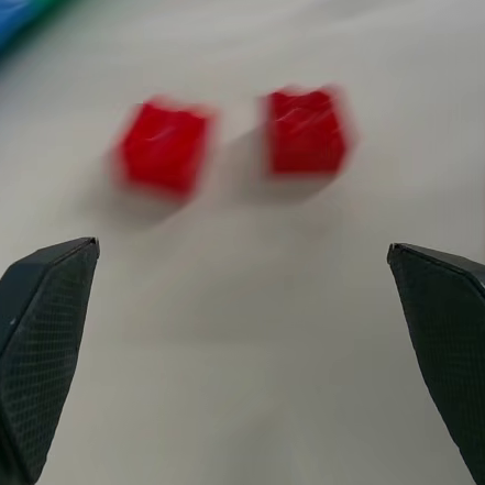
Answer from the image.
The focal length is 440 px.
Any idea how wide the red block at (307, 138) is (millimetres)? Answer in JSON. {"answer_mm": 30}
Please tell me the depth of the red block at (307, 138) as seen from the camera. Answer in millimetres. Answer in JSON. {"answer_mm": 163}
